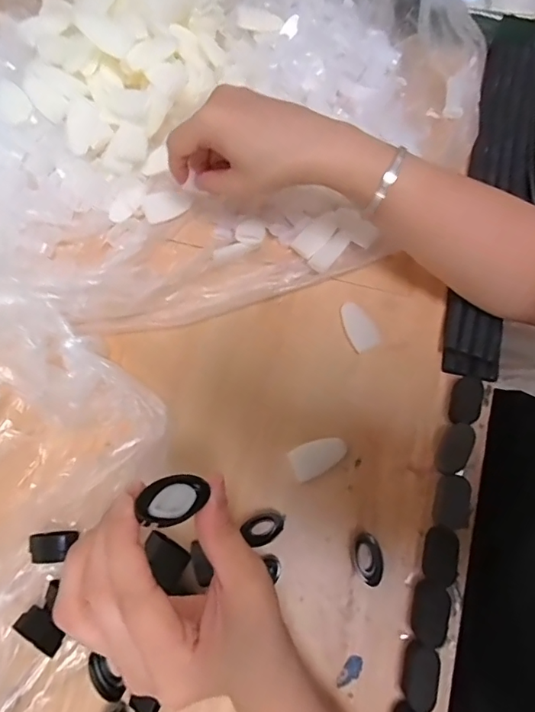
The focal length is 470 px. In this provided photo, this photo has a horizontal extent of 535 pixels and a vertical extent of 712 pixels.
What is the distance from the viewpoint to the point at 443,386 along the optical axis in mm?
379

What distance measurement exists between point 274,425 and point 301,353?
6.2 cm

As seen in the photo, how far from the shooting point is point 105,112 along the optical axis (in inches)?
15.25

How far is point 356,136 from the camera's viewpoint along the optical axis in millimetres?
308

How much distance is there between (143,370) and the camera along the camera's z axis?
371 millimetres

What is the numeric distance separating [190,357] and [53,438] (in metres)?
0.123

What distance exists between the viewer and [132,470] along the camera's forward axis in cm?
35.5

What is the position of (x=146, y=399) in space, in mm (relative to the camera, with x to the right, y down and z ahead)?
(-94, 33, 359)

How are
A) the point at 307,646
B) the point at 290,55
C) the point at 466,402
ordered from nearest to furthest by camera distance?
the point at 307,646 → the point at 466,402 → the point at 290,55

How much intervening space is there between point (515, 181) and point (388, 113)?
13.3 cm

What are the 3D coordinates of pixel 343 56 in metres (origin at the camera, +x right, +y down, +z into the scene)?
(0.072, -0.290, 0.440)

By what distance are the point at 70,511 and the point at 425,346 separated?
30.3 cm

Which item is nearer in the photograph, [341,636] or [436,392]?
[341,636]

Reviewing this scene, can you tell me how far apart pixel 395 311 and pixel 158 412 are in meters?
0.211

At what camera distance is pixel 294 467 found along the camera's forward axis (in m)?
0.359

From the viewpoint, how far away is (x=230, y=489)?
0.357m

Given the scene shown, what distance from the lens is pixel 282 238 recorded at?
40.7 centimetres

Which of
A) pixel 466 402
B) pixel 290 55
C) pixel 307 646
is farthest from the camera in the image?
pixel 290 55

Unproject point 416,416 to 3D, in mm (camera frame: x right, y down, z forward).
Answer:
(116, 46, 373)

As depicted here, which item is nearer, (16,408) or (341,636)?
(341,636)

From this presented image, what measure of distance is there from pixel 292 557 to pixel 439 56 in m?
0.450

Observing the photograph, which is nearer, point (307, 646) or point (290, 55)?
point (307, 646)

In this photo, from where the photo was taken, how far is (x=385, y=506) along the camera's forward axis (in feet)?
1.173
